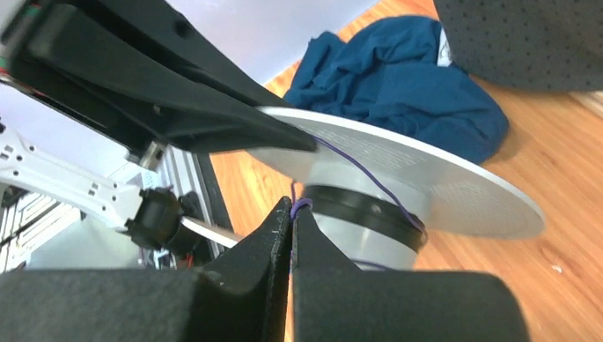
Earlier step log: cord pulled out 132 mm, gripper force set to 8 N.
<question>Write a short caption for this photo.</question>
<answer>A robot gripper works with a thin purple cord beside a pale disc-shaped object above a wooden surface.</answer>
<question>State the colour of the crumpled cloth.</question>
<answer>The crumpled cloth is dark blue.</answer>
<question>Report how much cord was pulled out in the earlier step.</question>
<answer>The cord was pulled out 132 mm.</answer>
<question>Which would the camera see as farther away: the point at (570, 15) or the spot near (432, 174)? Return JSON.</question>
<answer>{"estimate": "point at (570, 15)"}</answer>
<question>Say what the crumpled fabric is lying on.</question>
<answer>On the wooden surface</answer>
